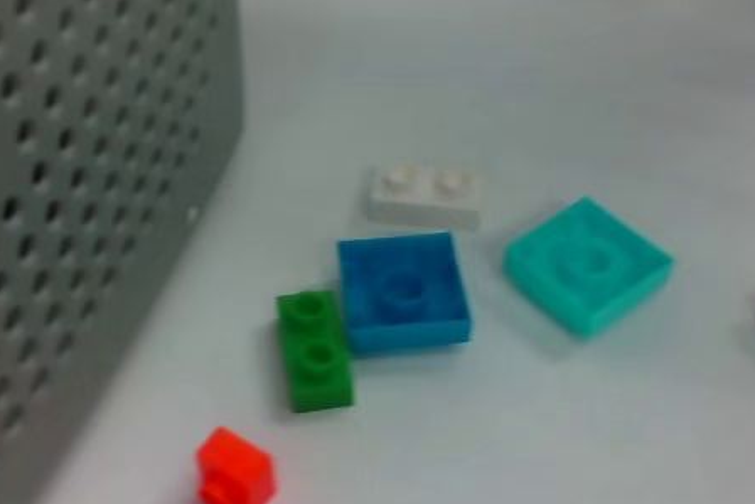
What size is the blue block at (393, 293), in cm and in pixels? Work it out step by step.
True size ~ 3.2 cm
Edges: (342, 300), (464, 284)
Apparent size = sqrt((464 - 342)**2 + (300 - 284)**2) = 123 px
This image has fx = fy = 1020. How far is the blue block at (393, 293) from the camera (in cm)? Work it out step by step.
Distance = focal length * true size / apparent size = 1020 * 3.2 / 123 = 26.5 cm
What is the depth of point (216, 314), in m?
0.277
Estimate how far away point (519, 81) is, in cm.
33.5
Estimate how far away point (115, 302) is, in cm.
23.9
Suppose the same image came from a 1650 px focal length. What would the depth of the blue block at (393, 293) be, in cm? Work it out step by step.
Distance = focal length * true size / apparent size = 1650 * 3.2 / 123 = 42.9 cm
